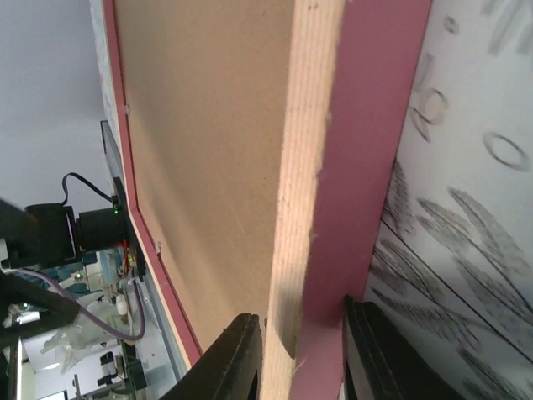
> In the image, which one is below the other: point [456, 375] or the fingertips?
point [456, 375]
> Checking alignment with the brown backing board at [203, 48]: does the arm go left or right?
left
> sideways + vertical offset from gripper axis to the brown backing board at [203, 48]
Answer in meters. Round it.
0.05 m to the left, then 0.07 m up
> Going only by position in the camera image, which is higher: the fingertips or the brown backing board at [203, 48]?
the brown backing board at [203, 48]
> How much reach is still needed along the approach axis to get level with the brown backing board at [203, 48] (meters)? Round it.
0.11 m
